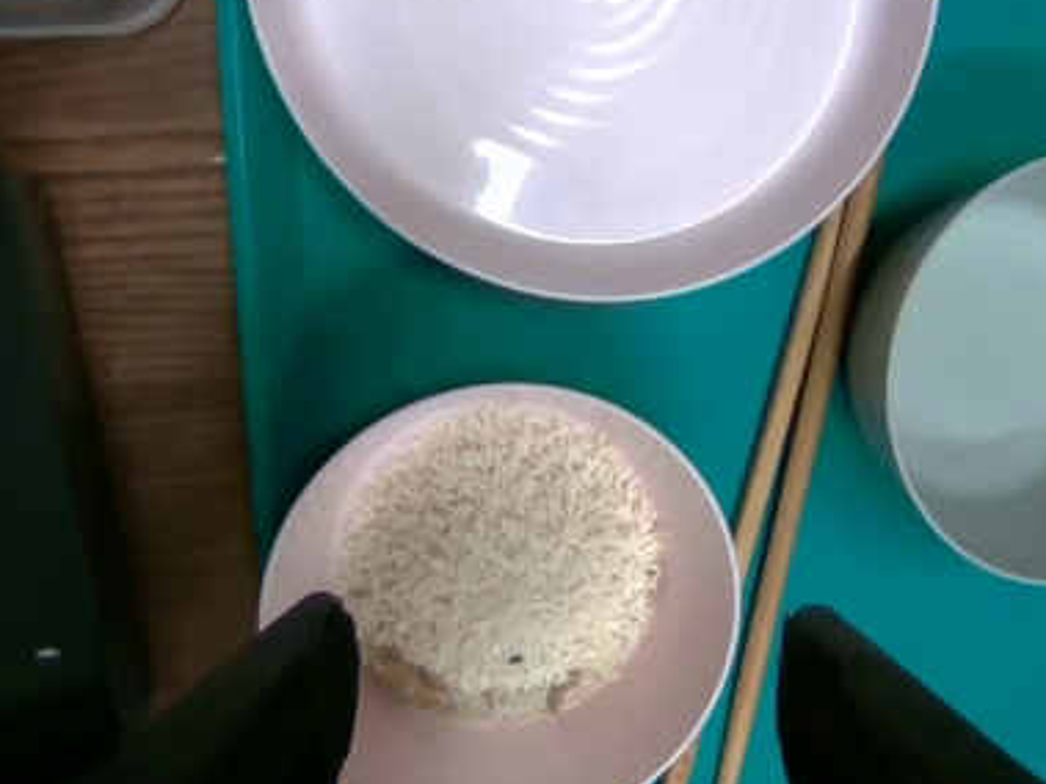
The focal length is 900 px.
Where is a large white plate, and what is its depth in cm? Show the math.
Location: (597, 17)
Edges: (271, 63), (920, 63)
Size in the image = 920 − 271 = 649 px
Physical size ≈ 17.4 cm
Distance = focal length × physical size ÷ size in the image = 900 × 17.4 ÷ 649 = 24.1 cm
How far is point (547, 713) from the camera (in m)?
0.259
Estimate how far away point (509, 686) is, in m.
0.255
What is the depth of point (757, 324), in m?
0.272
